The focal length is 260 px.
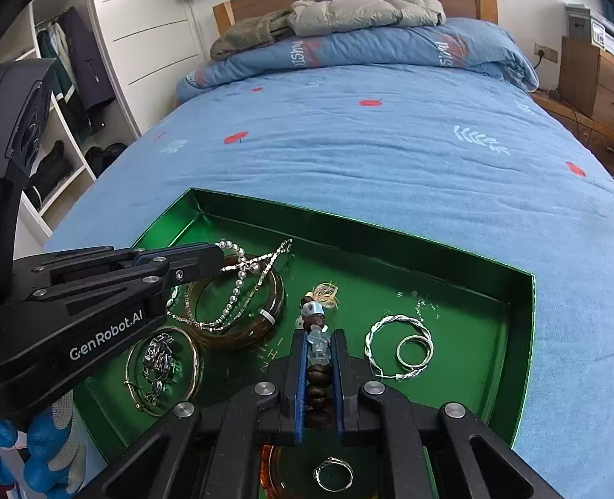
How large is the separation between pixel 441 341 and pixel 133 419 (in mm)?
216

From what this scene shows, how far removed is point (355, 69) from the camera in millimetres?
706

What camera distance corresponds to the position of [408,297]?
15.7 centimetres

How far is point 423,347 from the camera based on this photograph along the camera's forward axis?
0.438ft

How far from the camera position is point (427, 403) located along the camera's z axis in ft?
0.369

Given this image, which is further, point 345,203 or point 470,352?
point 345,203

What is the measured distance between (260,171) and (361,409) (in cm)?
29.1

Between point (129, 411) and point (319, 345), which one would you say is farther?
point (129, 411)

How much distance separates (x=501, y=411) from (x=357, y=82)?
0.704m

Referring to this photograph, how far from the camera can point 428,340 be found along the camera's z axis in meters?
0.132

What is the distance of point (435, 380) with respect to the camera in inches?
4.72

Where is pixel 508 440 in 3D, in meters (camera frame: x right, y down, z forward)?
(0.087, 0.081, 0.065)

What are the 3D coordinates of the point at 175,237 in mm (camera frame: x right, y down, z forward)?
(-132, -14, 241)

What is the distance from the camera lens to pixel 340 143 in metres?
0.324

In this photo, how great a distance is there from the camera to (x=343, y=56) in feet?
2.520

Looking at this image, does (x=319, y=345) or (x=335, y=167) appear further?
(x=335, y=167)

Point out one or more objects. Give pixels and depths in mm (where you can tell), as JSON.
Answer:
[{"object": "brown bangle", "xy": [266, 318]}, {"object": "shallow green tray", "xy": [522, 318], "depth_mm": 108}, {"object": "brown bead bracelet", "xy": [315, 314]}, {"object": "silver chain necklace", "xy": [236, 293]}]

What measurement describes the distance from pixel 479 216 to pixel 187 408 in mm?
248
